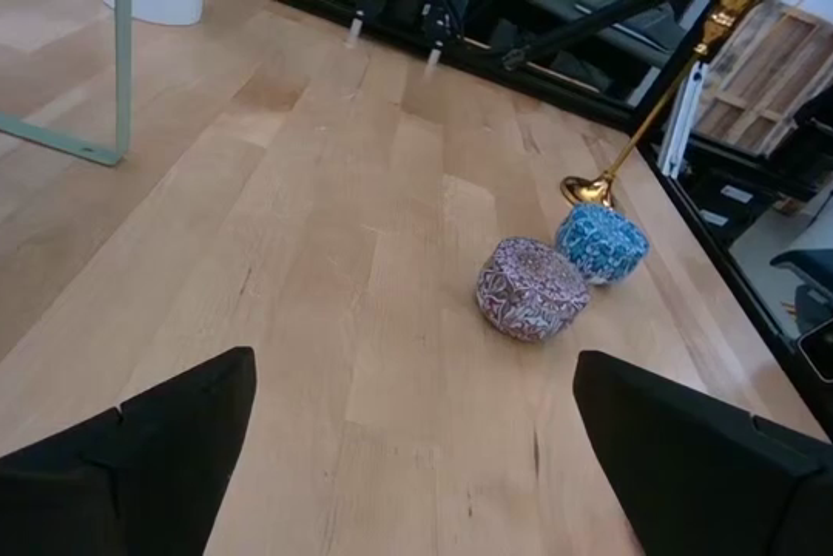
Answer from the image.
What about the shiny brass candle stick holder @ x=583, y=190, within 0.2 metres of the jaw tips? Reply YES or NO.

NO

